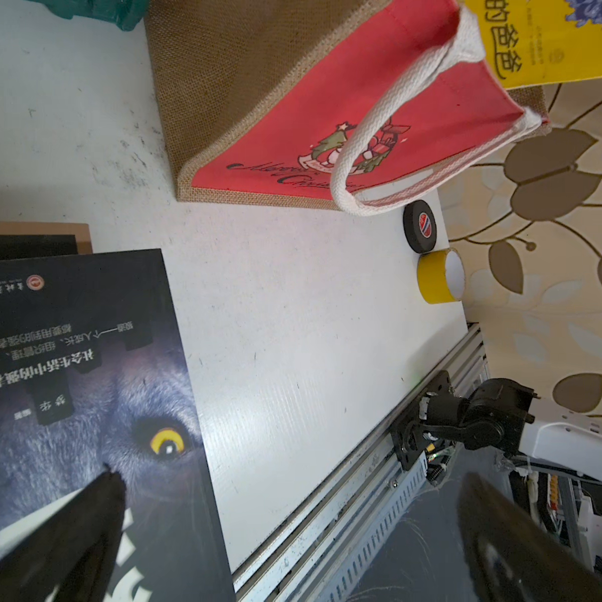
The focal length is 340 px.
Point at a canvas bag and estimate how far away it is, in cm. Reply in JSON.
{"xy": [328, 103], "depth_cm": 23.1}
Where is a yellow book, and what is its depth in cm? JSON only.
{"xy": [549, 40], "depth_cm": 24.6}
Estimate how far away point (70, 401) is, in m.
0.152
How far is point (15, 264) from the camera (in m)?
0.143
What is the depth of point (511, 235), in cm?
68.0
